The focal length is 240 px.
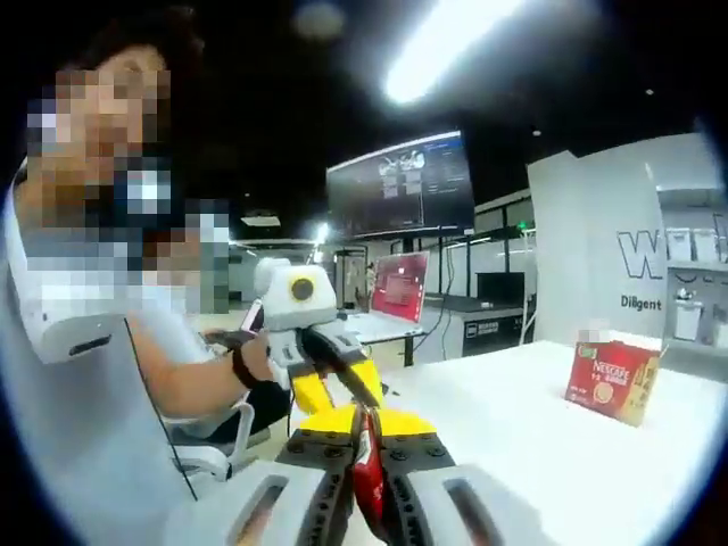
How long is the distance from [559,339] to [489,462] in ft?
8.333

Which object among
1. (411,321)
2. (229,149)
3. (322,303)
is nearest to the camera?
(322,303)

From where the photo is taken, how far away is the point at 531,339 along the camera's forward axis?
2.354 meters

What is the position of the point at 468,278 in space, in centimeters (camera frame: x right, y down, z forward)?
(199.6, -33.2, 446.1)

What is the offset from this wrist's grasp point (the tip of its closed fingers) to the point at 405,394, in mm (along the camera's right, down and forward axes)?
(86, 198, 444)

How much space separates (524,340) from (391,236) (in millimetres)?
2469

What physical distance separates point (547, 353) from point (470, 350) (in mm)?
1490

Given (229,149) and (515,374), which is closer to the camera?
(515,374)

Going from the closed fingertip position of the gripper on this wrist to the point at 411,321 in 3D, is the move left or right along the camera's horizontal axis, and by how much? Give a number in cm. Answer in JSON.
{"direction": "right", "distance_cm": 13.0}

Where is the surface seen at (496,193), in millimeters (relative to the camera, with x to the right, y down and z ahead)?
(2140, -1674, 3308)

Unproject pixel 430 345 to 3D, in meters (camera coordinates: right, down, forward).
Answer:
(0.699, 0.557, 2.555)

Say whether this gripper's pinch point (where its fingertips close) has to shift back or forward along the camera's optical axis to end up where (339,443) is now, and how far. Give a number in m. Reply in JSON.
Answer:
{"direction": "back", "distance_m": 0.054}

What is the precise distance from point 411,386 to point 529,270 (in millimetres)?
2355

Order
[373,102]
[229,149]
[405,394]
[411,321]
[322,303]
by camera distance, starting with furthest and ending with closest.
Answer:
[229,149]
[373,102]
[411,321]
[405,394]
[322,303]

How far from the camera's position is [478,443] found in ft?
1.124

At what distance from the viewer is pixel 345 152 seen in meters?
2.524

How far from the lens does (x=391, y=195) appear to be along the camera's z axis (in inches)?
30.80

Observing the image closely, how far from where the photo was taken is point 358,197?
86.7 centimetres

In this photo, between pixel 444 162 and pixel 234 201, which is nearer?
pixel 444 162

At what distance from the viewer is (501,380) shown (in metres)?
0.603

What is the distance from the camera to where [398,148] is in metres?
0.739

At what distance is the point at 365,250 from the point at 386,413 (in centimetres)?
455.7

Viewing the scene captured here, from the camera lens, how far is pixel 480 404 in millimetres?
486

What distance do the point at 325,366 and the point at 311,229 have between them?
15.381ft

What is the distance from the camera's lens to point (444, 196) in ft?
2.200

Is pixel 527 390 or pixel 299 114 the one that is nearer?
pixel 527 390

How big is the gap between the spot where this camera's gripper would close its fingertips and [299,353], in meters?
0.115
